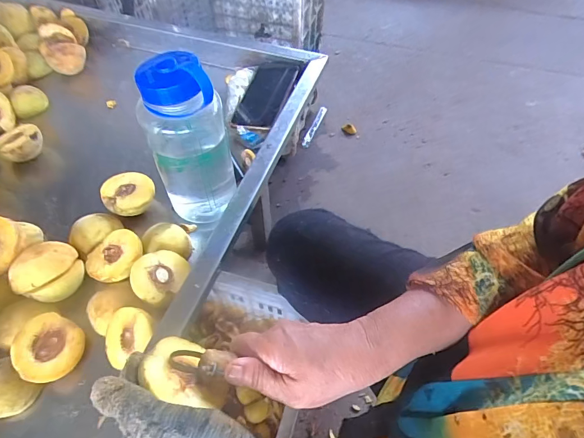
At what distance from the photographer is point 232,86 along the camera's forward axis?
635 millimetres

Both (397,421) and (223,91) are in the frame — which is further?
(223,91)

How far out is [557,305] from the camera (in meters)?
0.222

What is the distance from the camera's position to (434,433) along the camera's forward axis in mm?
268

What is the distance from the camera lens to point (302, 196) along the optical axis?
3.470ft

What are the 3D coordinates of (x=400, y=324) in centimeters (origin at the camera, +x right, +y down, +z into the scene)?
(8.2, 8.0, 28.2)

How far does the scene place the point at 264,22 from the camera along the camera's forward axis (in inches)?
42.68

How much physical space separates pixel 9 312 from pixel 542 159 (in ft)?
4.284

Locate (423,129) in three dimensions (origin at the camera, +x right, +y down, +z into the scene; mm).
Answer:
(417, -283, 1185)

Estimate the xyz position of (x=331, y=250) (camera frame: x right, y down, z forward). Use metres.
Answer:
(0.047, 0.038, 0.445)

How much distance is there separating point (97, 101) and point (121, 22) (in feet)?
0.611

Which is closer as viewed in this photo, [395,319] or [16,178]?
[395,319]

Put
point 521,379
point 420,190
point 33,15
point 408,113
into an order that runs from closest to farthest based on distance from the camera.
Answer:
point 521,379
point 33,15
point 420,190
point 408,113

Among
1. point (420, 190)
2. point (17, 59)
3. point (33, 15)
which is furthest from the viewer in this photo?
point (420, 190)

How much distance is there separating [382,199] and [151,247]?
71.4 cm

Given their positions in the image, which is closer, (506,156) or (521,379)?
(521,379)

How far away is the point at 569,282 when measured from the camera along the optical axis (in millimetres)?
215

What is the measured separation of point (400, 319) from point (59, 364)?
348mm

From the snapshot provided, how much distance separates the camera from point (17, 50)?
0.679 m

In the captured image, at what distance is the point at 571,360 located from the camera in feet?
0.666

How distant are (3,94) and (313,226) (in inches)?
23.01

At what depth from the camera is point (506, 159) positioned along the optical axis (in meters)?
1.113

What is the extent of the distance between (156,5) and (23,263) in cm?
70.1
